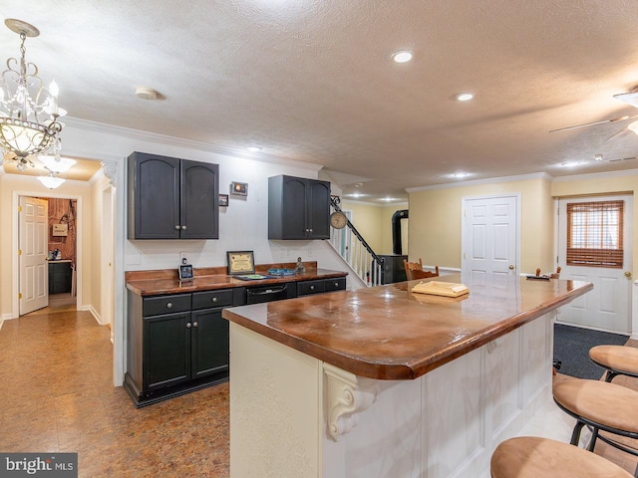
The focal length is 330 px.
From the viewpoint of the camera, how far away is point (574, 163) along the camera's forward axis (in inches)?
176

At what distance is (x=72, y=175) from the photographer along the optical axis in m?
5.48

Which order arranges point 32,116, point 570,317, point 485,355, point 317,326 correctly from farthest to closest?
point 570,317, point 32,116, point 485,355, point 317,326

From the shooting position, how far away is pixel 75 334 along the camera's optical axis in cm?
466

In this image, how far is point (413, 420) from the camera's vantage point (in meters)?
1.39

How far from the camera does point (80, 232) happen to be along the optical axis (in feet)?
19.7

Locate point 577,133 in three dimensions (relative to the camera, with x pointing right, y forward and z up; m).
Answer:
(2.51, 3.15, 1.02)

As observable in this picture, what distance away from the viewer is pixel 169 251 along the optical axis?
3512 mm

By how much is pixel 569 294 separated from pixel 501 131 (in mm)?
1884

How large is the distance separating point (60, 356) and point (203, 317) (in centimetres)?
217

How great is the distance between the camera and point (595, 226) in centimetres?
533

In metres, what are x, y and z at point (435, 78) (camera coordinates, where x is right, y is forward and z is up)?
(0.75, 2.10, 1.04)

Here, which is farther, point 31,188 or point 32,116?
point 31,188

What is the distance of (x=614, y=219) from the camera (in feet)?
16.9

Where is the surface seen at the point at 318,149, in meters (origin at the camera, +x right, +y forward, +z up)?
(-0.01, 3.92, 1.07)

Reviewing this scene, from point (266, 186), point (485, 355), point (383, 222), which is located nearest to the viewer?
point (485, 355)

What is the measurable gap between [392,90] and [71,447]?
3.28 metres

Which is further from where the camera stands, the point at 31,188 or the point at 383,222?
the point at 383,222

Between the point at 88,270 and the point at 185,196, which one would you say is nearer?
the point at 185,196

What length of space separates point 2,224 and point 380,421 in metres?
6.93

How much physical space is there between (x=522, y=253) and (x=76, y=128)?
20.2 ft

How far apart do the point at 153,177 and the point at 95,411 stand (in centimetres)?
206

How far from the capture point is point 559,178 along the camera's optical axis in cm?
542
